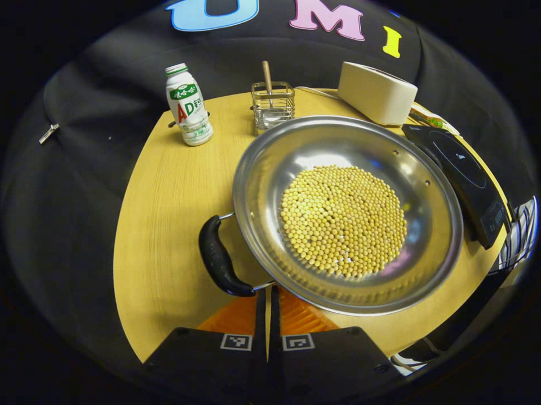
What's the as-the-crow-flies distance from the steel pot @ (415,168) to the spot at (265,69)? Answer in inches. 13.8 inches
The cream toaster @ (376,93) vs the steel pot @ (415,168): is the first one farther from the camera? yes
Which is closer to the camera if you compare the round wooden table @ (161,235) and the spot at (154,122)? the round wooden table @ (161,235)
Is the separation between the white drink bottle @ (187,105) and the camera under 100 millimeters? no
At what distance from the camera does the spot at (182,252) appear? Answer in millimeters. 196 millimeters
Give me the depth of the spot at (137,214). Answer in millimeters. 227 millimeters
